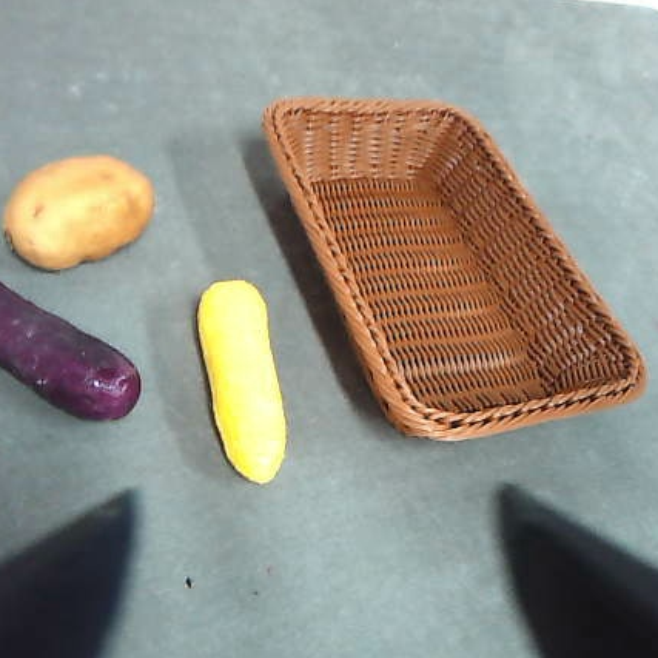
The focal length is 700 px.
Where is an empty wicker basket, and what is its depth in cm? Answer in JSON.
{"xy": [594, 339], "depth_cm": 47.5}
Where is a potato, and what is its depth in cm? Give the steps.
Position in the image: (79, 208)
Opposite edges: (3, 230), (153, 189)
Size in pixels = √((153 − 3)² + (230 − 189)²) = 156 px
True size ≈ 9.4 cm
Distance from the camera = focal length × true size ÷ size in pixels = 700 × 9.4 ÷ 156 = 42.2 cm
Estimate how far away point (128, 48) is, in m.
0.603
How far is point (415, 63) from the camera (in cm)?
73.0
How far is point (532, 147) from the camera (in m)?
0.699
